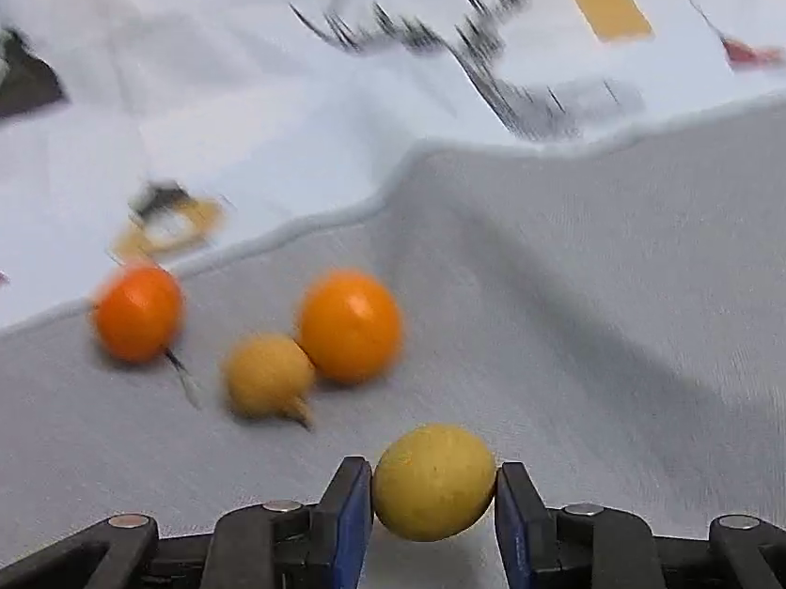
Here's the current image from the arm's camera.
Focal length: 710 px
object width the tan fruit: 3.3 centimeters
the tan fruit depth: 23.3 centimeters
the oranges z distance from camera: 25.1 centimeters
